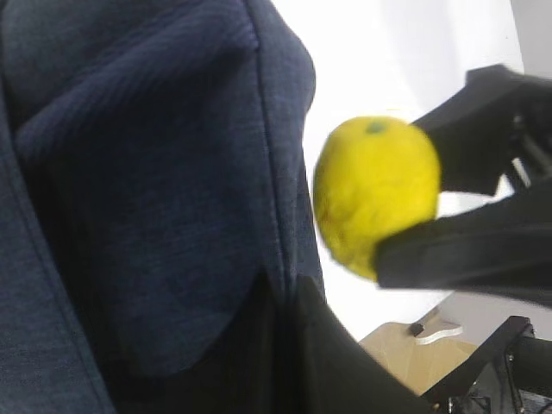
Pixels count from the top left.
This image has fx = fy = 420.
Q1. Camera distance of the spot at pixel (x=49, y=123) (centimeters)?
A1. Roughly 9.7 centimeters.

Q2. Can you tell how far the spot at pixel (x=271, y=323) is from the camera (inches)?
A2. Roughly 3.6 inches.

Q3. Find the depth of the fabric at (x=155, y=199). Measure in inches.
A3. Roughly 4.2 inches.

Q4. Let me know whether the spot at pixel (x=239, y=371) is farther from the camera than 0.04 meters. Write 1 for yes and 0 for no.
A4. 1

